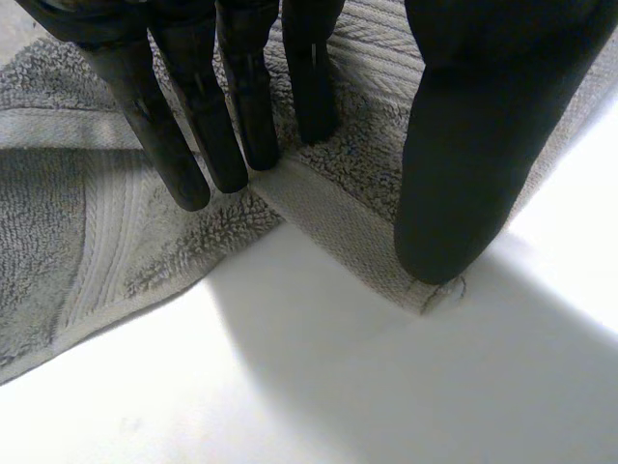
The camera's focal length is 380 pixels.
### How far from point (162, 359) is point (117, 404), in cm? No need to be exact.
It comes to 2 cm.

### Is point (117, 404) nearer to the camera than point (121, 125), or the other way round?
Point (117, 404), I think.

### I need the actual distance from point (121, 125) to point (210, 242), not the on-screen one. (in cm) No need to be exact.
Best guess: 9 cm.

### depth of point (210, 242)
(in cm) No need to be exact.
Close to 15 cm.

